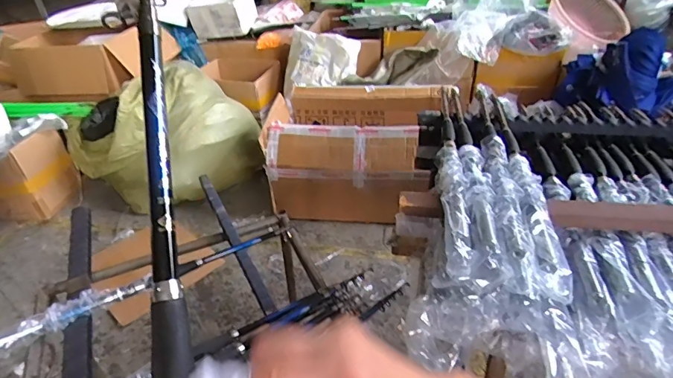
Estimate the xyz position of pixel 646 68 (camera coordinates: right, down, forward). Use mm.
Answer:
(1122, -438, 1535)

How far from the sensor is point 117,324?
1382 mm

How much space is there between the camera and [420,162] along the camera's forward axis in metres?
1.063

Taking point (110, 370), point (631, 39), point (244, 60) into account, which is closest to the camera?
point (110, 370)

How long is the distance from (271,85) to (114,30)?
1130 mm

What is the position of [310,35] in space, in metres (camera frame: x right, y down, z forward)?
(-0.120, -0.718, 1.979)

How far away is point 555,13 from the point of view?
1.870 metres

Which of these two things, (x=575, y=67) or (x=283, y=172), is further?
(x=575, y=67)

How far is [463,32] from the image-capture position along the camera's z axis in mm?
1869

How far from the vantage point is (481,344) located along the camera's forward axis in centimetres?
67.5

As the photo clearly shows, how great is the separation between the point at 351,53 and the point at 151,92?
1.811 meters

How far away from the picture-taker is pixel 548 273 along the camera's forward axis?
54.1 cm

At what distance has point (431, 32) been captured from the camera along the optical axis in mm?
1930

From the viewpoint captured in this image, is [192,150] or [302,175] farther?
[192,150]

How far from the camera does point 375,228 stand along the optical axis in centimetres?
162.7

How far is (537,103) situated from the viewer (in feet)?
5.899

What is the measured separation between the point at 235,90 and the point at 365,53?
2.184ft

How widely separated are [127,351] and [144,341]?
0.051m

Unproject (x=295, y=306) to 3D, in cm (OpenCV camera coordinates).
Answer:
(-7.4, 21.2, 76.0)

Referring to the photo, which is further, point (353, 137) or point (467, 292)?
point (353, 137)

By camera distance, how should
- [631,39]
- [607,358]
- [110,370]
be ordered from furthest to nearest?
[631,39], [110,370], [607,358]

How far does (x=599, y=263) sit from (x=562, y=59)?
165.4cm

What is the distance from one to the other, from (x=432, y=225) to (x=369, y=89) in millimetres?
1254
